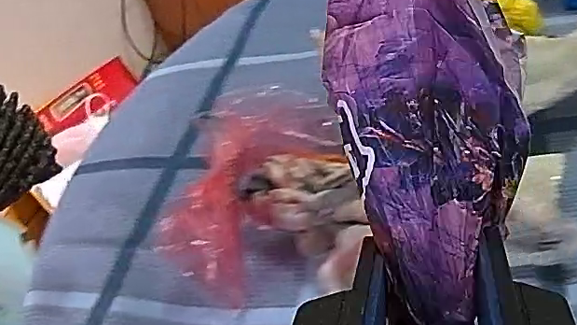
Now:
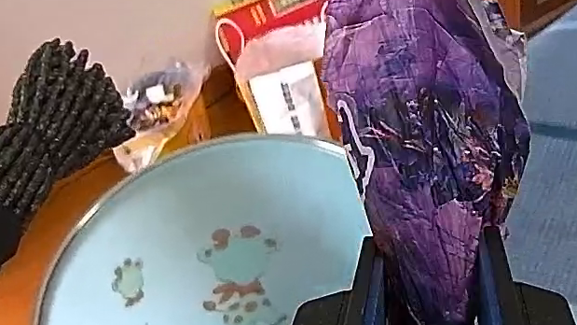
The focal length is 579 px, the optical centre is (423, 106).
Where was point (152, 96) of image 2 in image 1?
out of view
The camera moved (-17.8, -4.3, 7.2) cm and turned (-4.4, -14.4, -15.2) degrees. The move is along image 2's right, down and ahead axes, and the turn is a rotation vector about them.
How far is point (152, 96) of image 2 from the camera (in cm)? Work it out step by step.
Match in image 1: out of view, so can't triangulate
Estimated depth ≈ 113.8 cm
